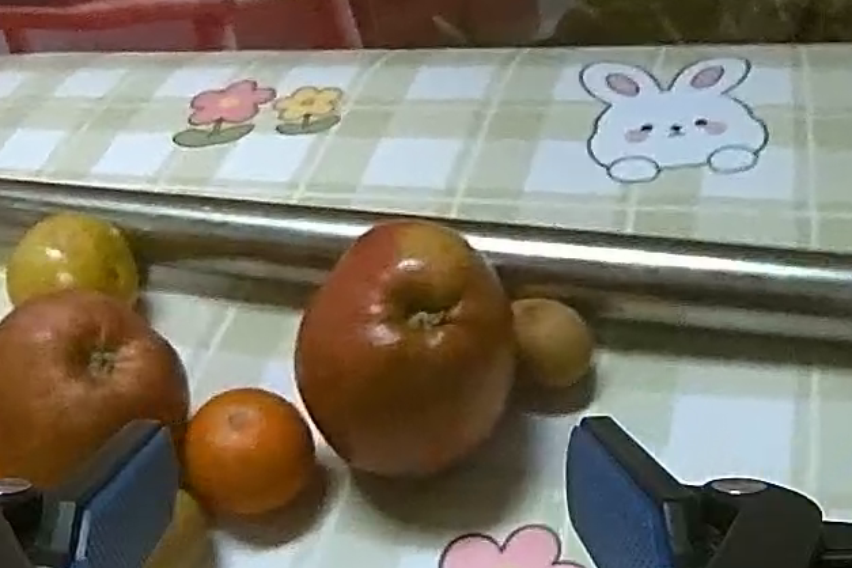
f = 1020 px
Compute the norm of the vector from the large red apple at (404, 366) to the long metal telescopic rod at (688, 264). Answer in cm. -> It's about 10 cm.
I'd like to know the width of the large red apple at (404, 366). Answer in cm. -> Best guess: 7 cm.
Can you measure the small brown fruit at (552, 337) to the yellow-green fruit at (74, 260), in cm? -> Approximately 17 cm.
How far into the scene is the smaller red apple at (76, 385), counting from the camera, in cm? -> 28 cm.
